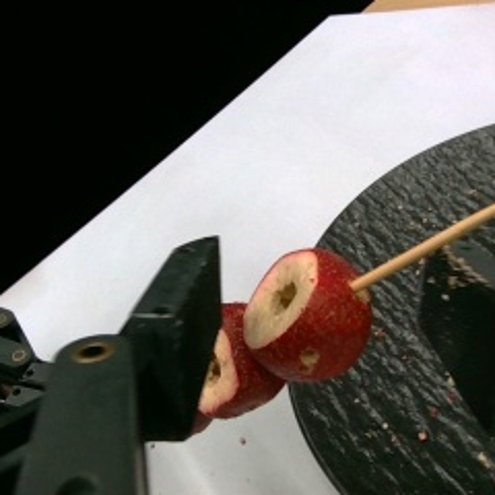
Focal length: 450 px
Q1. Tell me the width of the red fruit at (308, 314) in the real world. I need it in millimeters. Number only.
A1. 26

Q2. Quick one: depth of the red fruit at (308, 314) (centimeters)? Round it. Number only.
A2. 9

